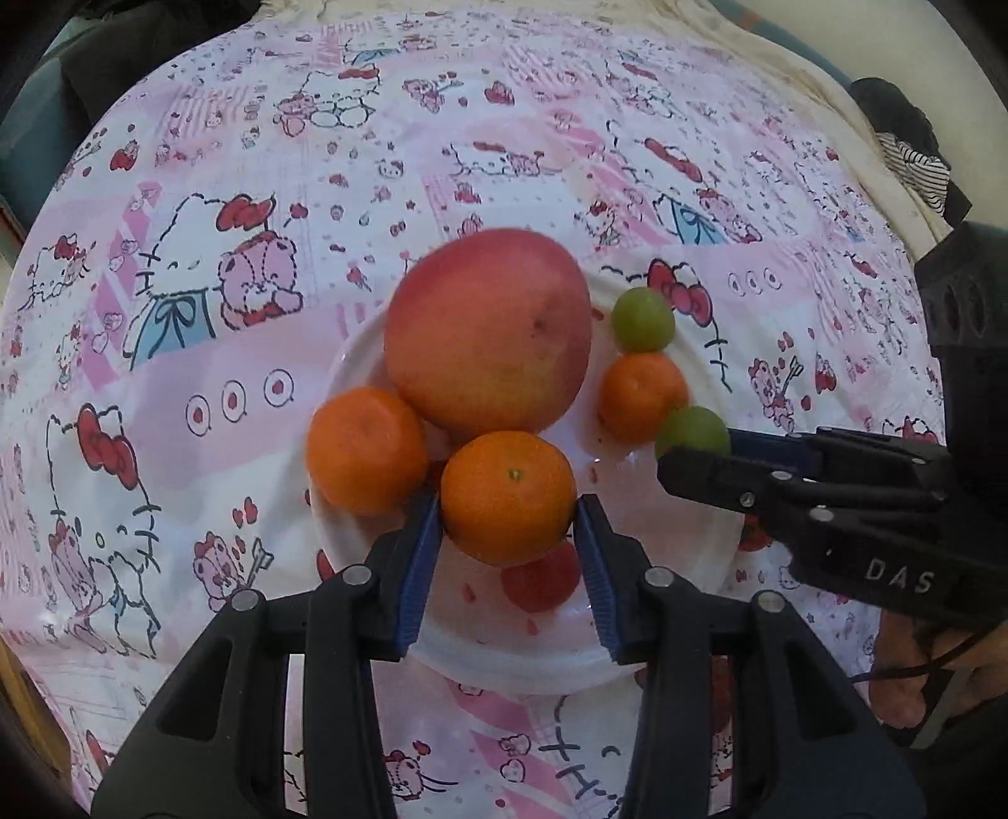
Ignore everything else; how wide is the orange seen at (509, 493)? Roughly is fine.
4cm

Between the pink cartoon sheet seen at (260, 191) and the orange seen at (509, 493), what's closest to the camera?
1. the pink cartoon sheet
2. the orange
2.

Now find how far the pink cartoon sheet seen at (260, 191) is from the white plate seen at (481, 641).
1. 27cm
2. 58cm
1.

